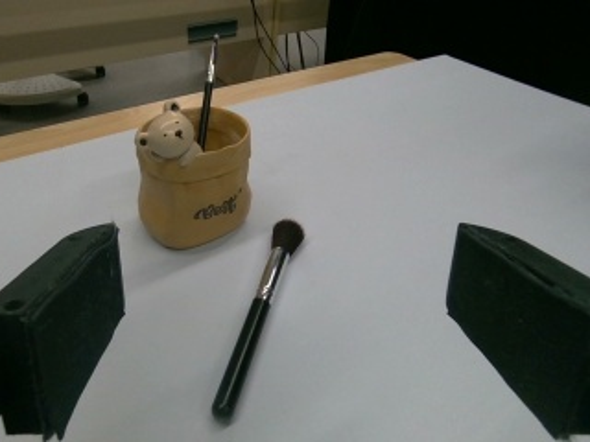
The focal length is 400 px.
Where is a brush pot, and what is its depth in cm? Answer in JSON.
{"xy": [196, 196], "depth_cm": 26.4}
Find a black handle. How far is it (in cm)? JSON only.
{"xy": [231, 385], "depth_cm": 20.5}
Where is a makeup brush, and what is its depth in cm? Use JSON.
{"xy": [288, 231], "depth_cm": 28.9}
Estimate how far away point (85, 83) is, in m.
2.042
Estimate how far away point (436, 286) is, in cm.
27.2
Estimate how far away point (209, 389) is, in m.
0.214
